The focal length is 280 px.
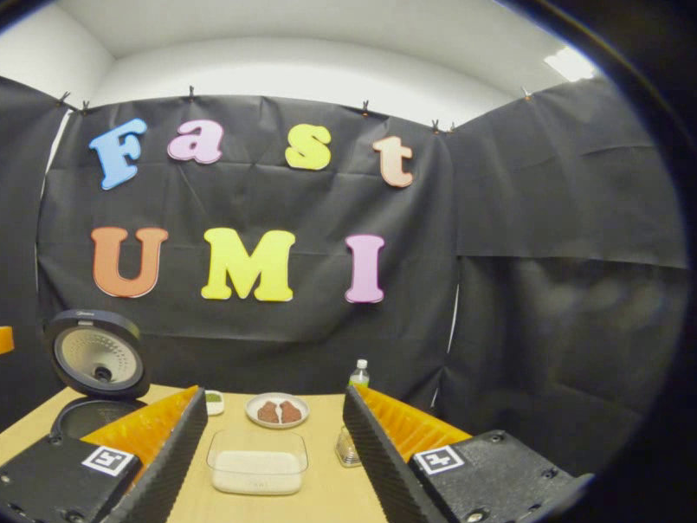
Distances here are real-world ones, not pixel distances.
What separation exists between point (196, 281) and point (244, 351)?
14.12 inches

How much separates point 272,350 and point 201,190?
764 mm

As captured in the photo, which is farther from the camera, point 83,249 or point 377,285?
point 377,285

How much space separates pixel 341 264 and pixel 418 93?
1369mm

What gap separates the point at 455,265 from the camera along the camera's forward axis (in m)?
1.28

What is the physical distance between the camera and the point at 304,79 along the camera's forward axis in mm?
1159

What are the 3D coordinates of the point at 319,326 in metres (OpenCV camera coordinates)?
(-0.111, 0.293, 1.069)

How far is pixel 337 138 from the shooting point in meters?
1.16

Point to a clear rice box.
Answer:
[256,471]

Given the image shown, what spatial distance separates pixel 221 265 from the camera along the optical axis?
0.96 metres

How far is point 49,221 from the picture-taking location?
54.2 cm

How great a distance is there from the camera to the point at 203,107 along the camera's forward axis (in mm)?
916

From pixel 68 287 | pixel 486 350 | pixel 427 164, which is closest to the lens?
pixel 68 287

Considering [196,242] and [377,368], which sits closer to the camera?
[196,242]

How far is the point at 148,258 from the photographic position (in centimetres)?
82.5

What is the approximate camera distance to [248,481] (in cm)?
34.4

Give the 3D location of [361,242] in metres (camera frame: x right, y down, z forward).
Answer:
(0.056, -0.087, 1.157)

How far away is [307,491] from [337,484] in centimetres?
7.2
